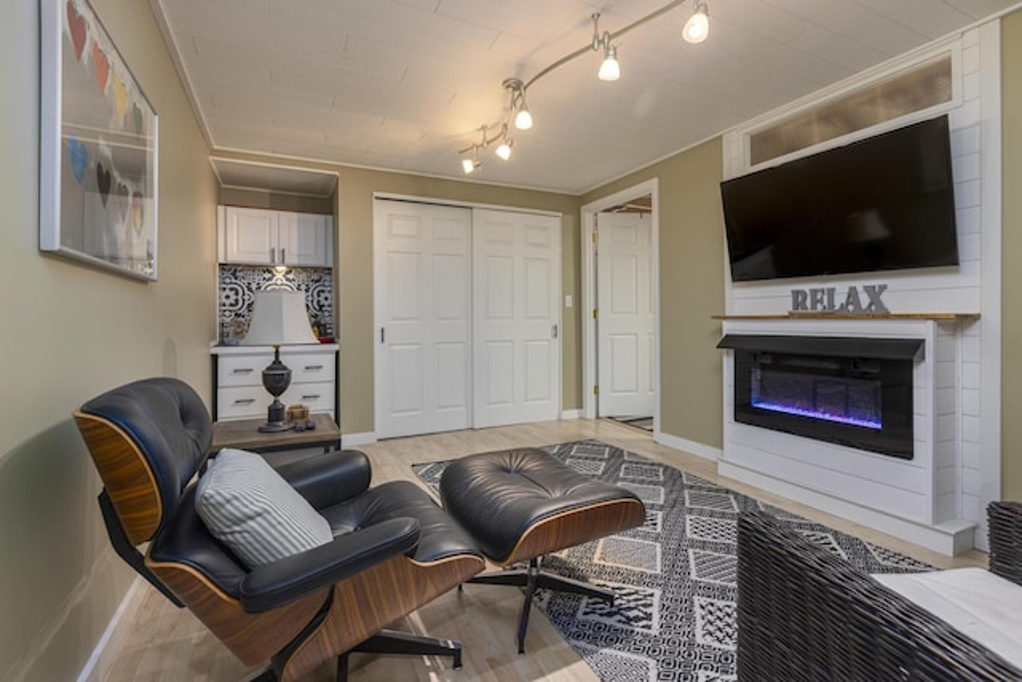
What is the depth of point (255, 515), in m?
1.124
